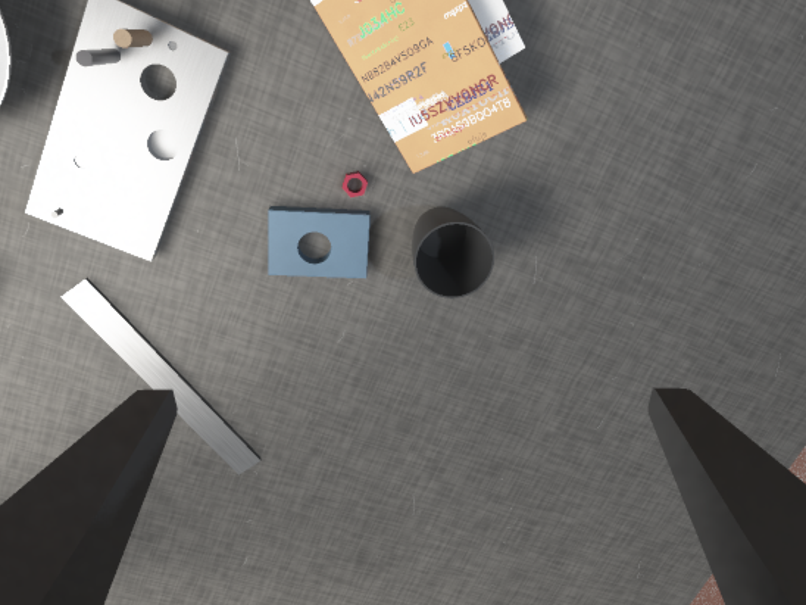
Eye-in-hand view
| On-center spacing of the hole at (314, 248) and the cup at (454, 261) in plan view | 93mm |
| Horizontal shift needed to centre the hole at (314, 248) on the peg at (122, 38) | 173mm |
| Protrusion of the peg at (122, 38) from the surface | 42mm |
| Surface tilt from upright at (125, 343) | 90° |
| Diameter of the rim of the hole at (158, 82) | 23mm |
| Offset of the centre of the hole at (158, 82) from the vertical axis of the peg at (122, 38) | 27mm |
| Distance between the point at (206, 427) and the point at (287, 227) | 184mm |
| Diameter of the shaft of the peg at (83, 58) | 9mm |
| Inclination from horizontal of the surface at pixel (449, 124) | 25° |
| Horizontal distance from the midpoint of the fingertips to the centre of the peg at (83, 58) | 162mm |
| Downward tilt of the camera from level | 66° |
